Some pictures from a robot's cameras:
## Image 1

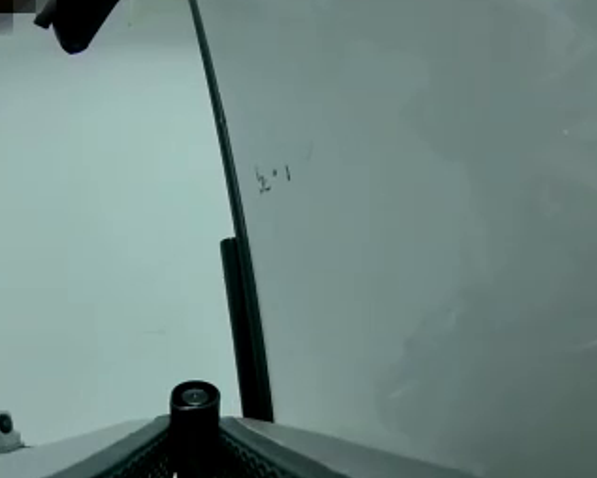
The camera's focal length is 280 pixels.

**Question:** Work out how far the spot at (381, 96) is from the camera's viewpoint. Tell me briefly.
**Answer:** The camera is 12.9 cm from the spot at (381, 96).

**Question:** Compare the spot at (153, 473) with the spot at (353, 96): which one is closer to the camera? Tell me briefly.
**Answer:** That would be the spot at (153, 473).

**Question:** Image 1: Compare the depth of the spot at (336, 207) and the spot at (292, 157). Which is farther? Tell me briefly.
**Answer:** The spot at (292, 157), I'd say.

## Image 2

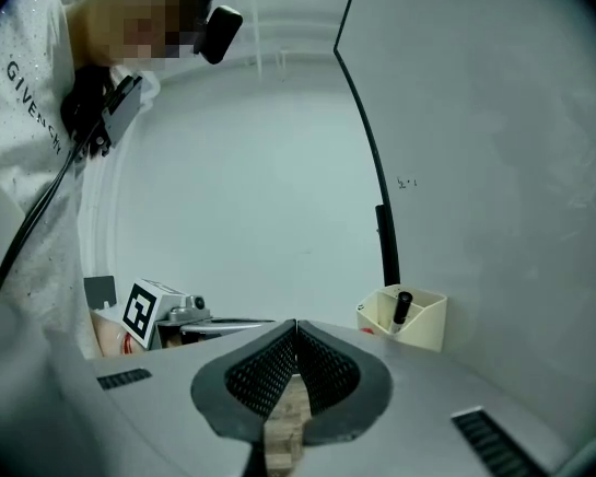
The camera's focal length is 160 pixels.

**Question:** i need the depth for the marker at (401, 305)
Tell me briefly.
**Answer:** Around 16.4 cm.

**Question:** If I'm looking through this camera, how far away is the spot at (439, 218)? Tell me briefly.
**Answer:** 21.3 cm, roughly.

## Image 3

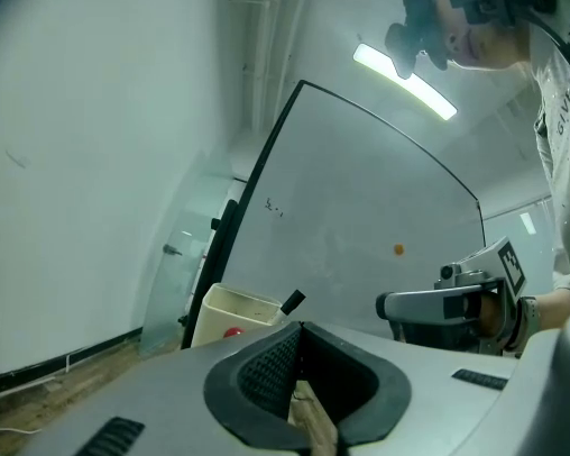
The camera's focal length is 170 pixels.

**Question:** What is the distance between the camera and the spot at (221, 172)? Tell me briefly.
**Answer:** 267.8 cm.

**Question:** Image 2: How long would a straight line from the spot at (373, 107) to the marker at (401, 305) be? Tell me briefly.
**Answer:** The distance is about 41.9 cm.

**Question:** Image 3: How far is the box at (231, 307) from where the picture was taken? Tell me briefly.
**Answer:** The depth is 27.1 cm.

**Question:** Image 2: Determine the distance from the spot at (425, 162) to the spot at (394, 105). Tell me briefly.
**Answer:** I'd say 14.5 cm.

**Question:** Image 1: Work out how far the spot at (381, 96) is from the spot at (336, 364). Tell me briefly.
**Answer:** roughly 13.5 cm

